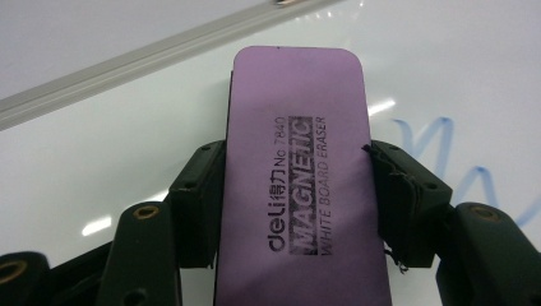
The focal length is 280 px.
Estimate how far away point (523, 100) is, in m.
0.130
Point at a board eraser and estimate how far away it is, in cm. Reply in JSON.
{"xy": [301, 258], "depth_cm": 7.3}
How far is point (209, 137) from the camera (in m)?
0.128
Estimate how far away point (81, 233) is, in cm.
11.4
